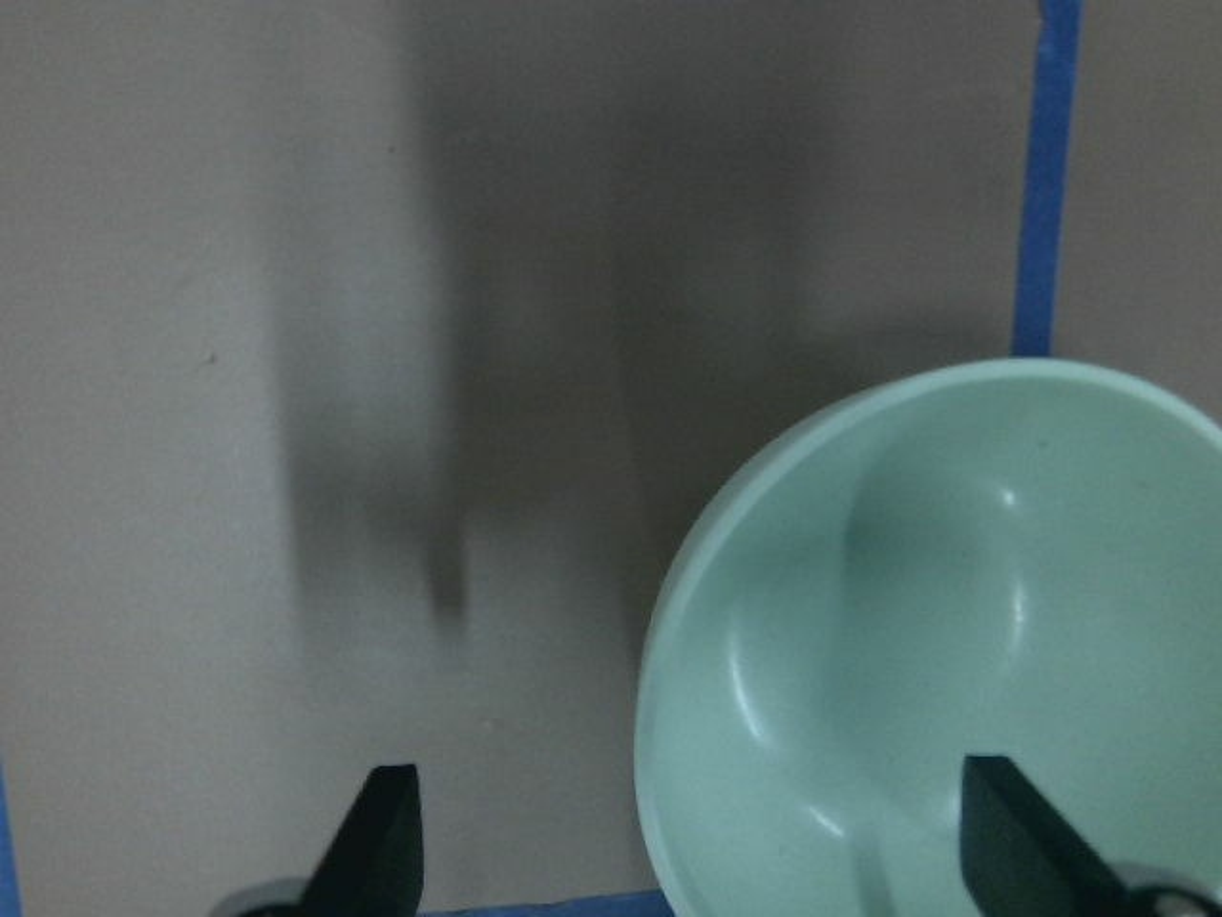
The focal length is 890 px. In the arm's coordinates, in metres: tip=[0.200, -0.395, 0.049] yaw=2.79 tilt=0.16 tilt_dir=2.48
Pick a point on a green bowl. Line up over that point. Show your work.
Green bowl: pixel (969, 562)
Going straight down, the gripper lands at: (636, 668)
Error right in the picture ≈ 0.080 m
Error up in the picture ≈ 0.023 m
Picture right, in the arm's axes = (cos(yaw), sin(yaw)) = (cos(2.79), sin(2.79)) = (-0.939, 0.344)
Picture up, in the arm's axes = (-sin(yaw), cos(yaw)) = (-0.344, -0.939)
Move = error right × picture right + error up × picture up = 0.080 × (-0.939, 0.344) + 0.023 × (-0.344, -0.939) = (-0.083, 0.006) m
New position = tip + move = (0.200, -0.395) + (-0.083, 0.006) = (0.117, -0.389) m
Length of the move = √((-0.083)² + 0.006²) = 0.083 m
Already lined up (within 0.02 m)? 0.083 ≥ 0.02, so no
